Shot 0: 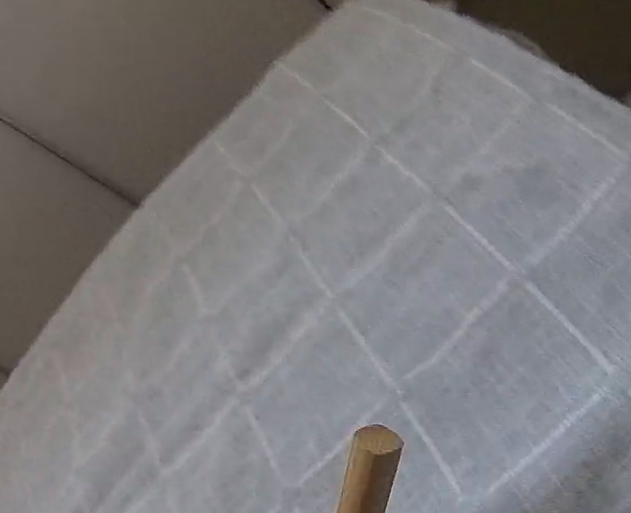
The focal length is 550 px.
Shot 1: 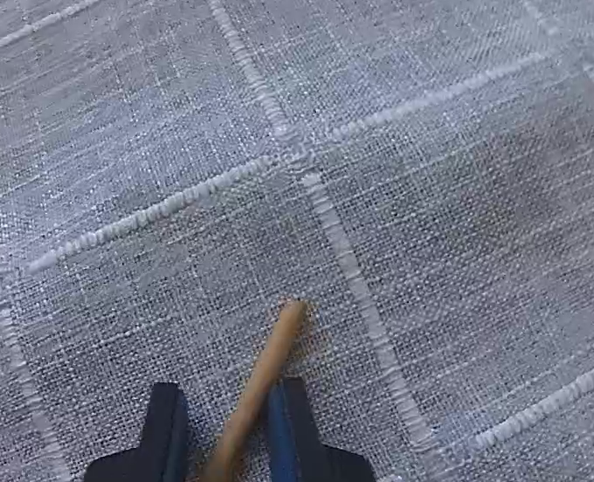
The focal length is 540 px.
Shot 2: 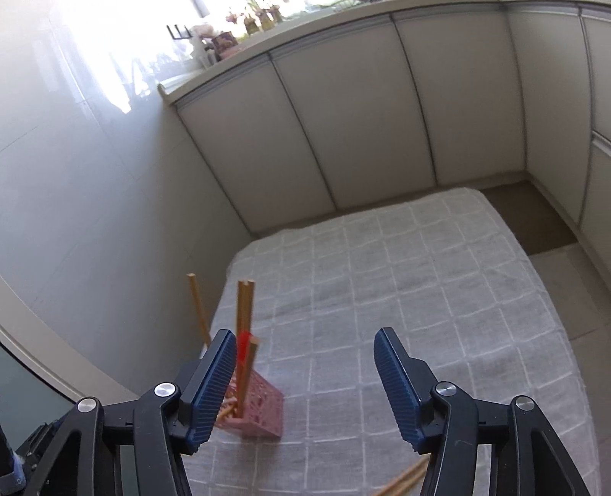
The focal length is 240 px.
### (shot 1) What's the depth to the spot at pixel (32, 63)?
13.8cm

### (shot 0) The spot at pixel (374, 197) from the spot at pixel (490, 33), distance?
12.4cm

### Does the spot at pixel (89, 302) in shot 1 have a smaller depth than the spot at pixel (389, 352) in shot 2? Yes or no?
no

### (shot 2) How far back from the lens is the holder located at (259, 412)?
24.1cm

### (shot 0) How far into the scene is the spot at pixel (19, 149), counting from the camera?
79.9cm

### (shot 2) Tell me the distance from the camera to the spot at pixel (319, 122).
81.1cm

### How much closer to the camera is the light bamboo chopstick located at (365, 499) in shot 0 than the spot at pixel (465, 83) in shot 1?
3.6cm

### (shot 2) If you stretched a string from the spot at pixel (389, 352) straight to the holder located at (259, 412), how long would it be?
21.9cm

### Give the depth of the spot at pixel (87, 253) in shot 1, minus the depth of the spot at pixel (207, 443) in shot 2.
-14.9cm

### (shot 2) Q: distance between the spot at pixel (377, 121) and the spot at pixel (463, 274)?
65.5cm

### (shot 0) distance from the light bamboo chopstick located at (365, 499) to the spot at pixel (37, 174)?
85.6cm

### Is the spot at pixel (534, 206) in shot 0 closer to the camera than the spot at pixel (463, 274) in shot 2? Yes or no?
yes

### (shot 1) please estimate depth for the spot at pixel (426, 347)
11.8cm

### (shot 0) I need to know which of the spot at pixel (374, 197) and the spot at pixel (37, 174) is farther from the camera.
the spot at pixel (37, 174)

